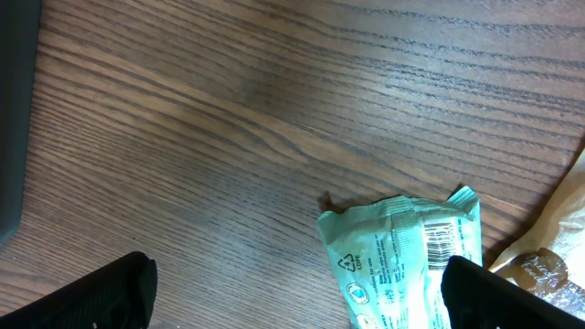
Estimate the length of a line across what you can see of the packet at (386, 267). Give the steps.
Physical size ~ 7.5 cm
Opposite edges: (334, 275), (480, 253)
Size in the image = sqrt((480 - 334)**2 + (275 - 253)**2) = 148 px
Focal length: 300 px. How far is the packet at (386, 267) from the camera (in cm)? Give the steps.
Distance from the camera = focal length * physical size / size in the image = 300 * 7.5 / 148 = 15.2 cm
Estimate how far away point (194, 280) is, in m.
0.196
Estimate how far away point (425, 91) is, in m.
0.148
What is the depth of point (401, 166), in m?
0.159
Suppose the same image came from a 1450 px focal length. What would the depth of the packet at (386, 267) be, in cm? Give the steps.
Distance from the camera = focal length * physical size / size in the image = 1450 * 7.5 / 148 = 73.5 cm
